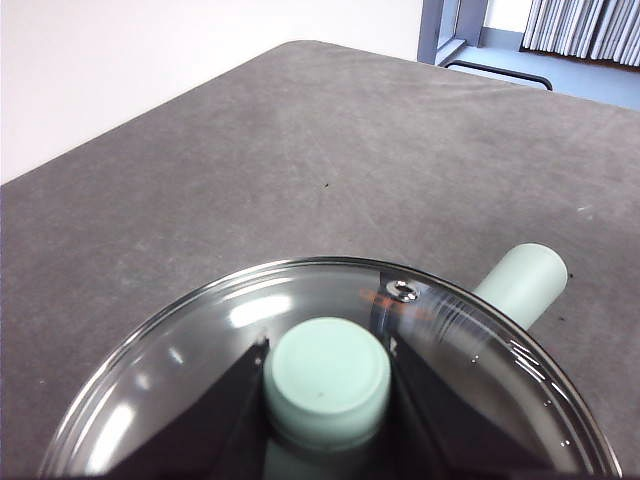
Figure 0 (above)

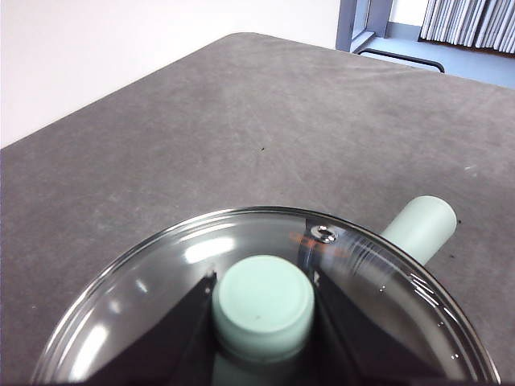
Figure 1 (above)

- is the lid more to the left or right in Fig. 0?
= left
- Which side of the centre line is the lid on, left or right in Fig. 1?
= left
